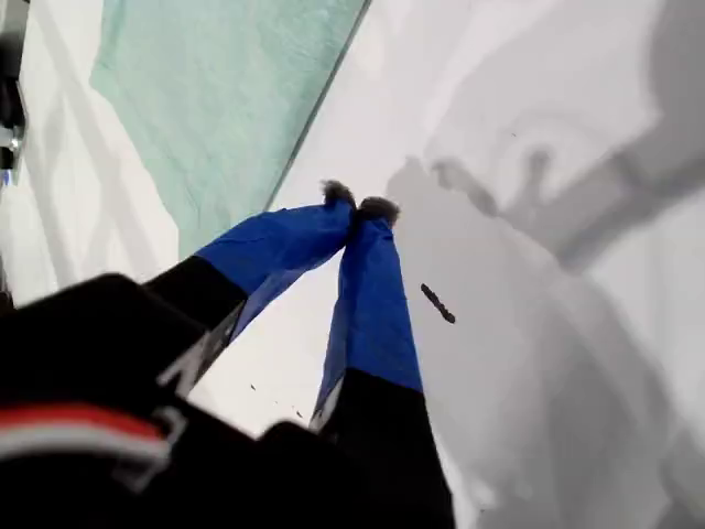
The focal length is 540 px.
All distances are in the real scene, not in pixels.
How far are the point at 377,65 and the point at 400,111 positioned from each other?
0.063 ft

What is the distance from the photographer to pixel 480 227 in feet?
0.53

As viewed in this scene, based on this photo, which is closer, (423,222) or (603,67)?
(603,67)

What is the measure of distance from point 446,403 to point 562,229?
0.07m

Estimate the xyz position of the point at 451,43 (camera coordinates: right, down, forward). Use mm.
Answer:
(31, -66, 163)

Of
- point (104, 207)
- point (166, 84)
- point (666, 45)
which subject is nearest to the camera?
point (666, 45)

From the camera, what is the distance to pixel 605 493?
14.5 centimetres

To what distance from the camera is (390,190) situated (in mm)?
187

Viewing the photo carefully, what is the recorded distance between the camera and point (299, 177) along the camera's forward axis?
0.22 metres

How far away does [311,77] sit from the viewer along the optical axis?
0.21 metres

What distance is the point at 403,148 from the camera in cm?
18.1

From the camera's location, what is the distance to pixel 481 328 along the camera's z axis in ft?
0.55

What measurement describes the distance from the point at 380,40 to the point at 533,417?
0.13 m

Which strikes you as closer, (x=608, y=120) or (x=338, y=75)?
(x=608, y=120)

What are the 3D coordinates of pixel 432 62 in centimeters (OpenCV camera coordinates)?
(2.6, -6.3, 16.9)

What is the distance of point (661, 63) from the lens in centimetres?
12.3

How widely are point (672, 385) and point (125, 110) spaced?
0.33 meters

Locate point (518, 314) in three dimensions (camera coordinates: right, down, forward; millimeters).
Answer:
(49, 14, 157)

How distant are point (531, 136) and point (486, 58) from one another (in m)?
0.03

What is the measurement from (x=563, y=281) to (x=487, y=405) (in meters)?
0.05

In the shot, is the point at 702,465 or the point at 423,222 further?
the point at 423,222

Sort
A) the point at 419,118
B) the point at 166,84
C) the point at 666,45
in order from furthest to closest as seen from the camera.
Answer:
the point at 166,84
the point at 419,118
the point at 666,45

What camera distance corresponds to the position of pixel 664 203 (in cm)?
12.6
